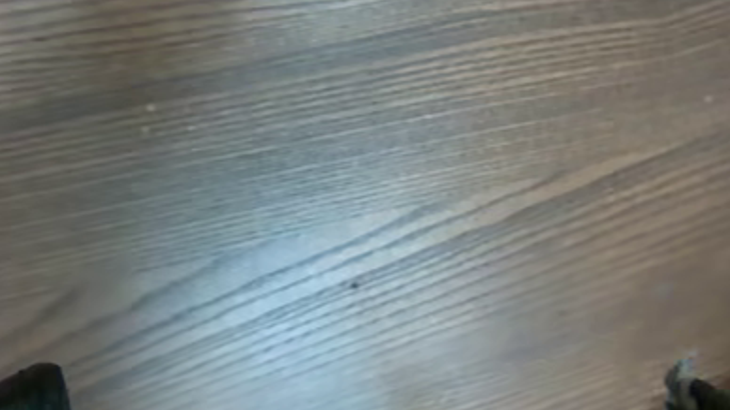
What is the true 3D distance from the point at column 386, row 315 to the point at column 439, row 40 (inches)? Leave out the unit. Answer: 5.9
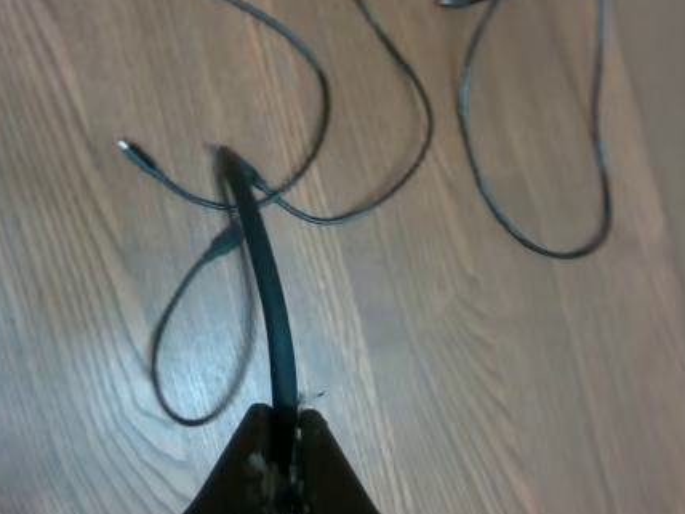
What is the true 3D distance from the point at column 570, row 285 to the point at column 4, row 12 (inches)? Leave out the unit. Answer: 20.7
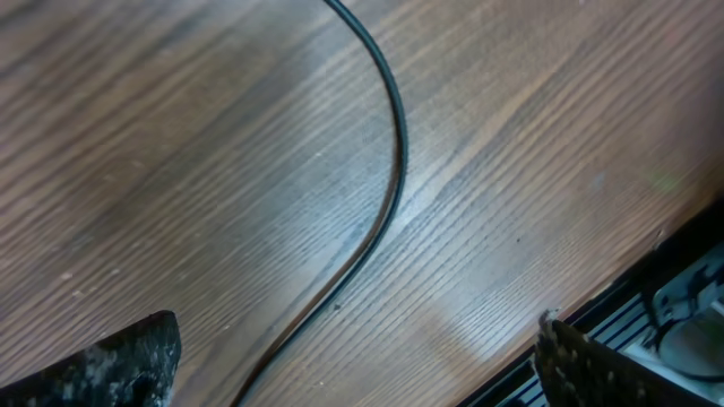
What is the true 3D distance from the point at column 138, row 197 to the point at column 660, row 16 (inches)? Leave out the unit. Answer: 11.6
